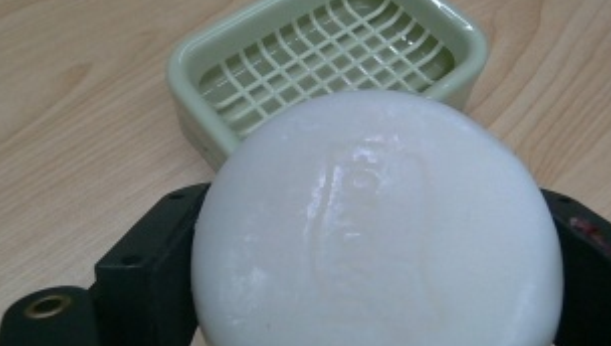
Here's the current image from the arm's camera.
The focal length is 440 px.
The dish at (326, 53) and the spot at (603, 262) sit about 15.6 centimetres from each other.
Between the dish at (326, 53) and the spot at (603, 262), the nearer to the camera turns out to be the spot at (603, 262).
The estimated depth of the spot at (119, 292) from the camera is 6.6 centimetres.
The spot at (67, 25) is at a depth of 22.1 centimetres.
The spot at (320, 37) is at a depth of 20.5 centimetres.
